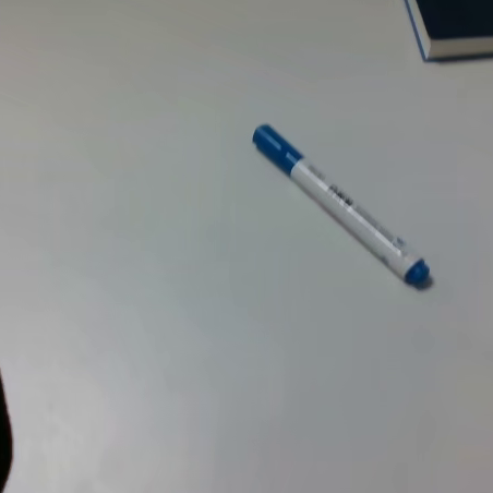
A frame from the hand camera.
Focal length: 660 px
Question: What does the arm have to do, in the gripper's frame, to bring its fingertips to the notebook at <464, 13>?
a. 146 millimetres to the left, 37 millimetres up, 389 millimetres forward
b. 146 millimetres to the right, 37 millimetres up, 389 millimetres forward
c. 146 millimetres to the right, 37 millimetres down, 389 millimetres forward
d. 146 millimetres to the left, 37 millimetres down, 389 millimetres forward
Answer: b

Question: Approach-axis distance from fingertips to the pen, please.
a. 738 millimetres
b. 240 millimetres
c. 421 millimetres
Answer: b

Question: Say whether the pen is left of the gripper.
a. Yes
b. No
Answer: b

